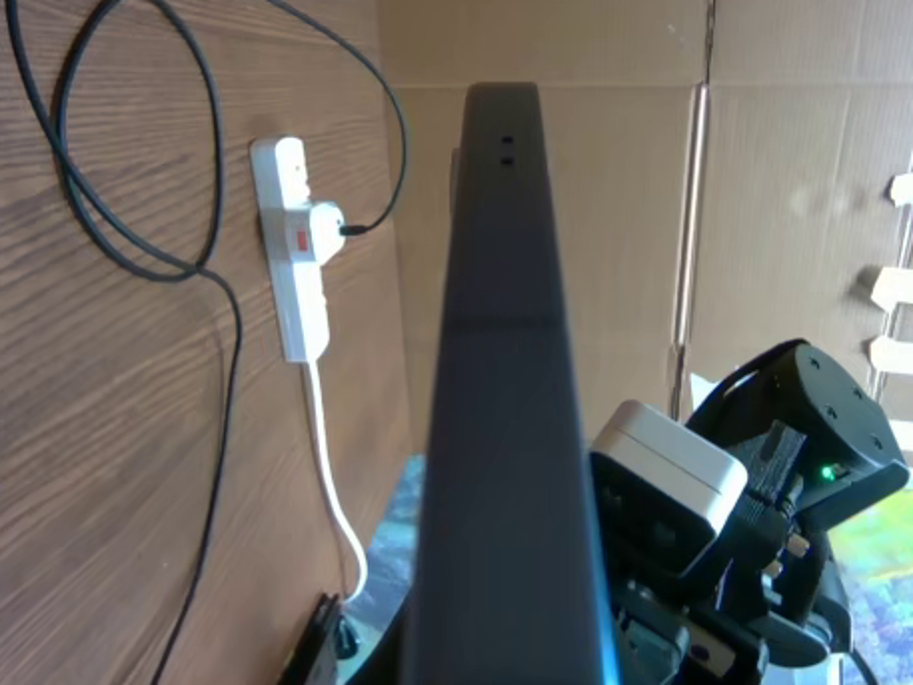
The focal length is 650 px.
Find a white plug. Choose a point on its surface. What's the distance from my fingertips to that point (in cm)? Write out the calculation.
Where the fingertips would meet: pixel (510, 562), depth: about 9.5 cm
White plug: pixel (304, 238), depth: about 55.8 cm
Ahead = object depth - fingertip depth = 55.8 - 9.5 = 46.3 cm
Right of the fingertips: about -18.2 cm
Down from the fingertips: about -11.5 cm
Total distance = sqrt(ahead^2 + right^2 + down^2) = sqrt(46.3^2 + (-18.2)^2 + (-11.5)^2) = 51.1 cm
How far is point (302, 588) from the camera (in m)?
0.668
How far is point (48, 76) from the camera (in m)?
0.337
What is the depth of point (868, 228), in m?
0.916
